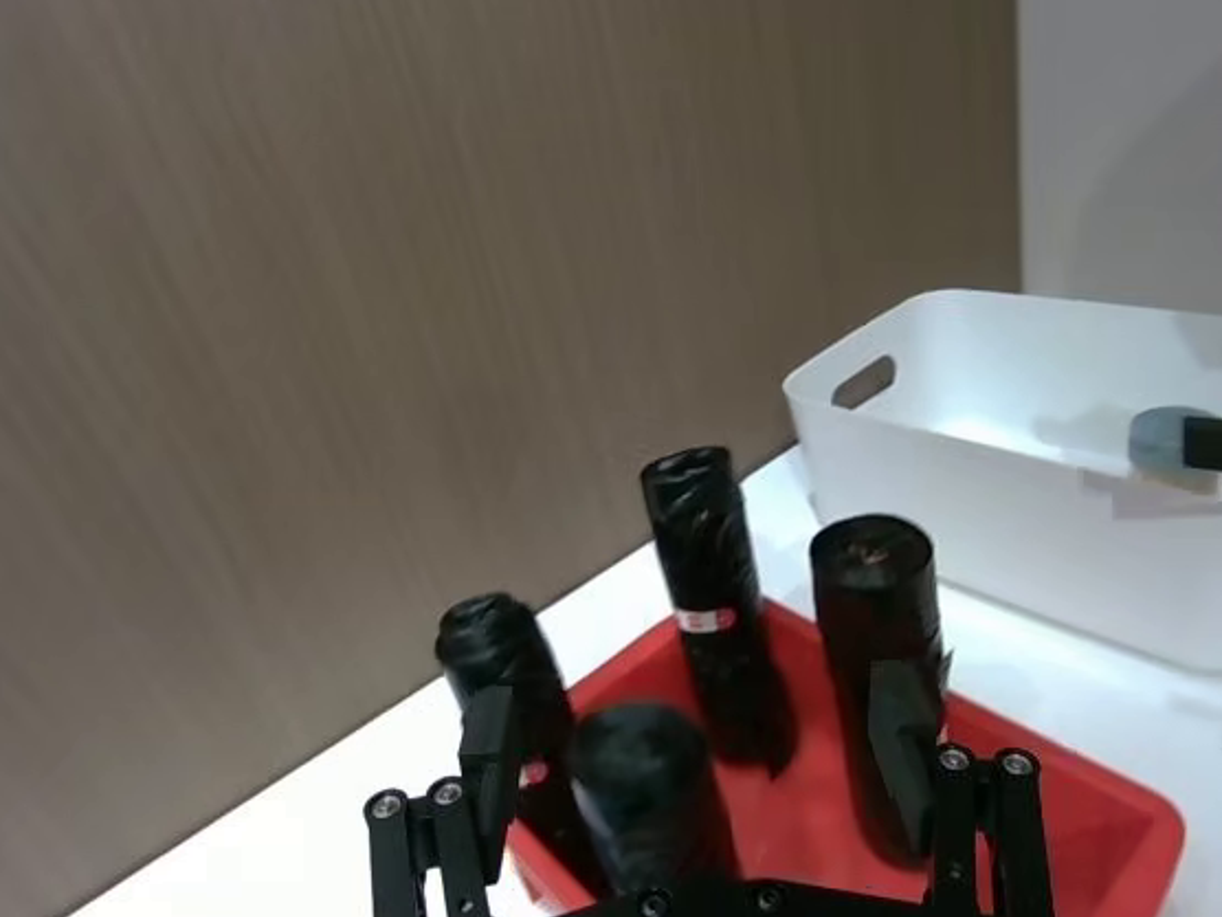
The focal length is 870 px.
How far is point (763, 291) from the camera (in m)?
0.67
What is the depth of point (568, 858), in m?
0.37
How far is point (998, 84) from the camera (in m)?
0.80
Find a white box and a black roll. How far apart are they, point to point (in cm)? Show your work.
White box: pixel (1034, 517), depth ≈ 45.9 cm
Black roll: pixel (638, 759), depth ≈ 25.7 cm
Difference across the image ≈ 21.1 cm
Depth difference = 45.9 − 25.7 = 20.2 cm
Distance = √(difference across the image² + depth difference²) = √(21.1² + 20.2²) = 29.2 cm
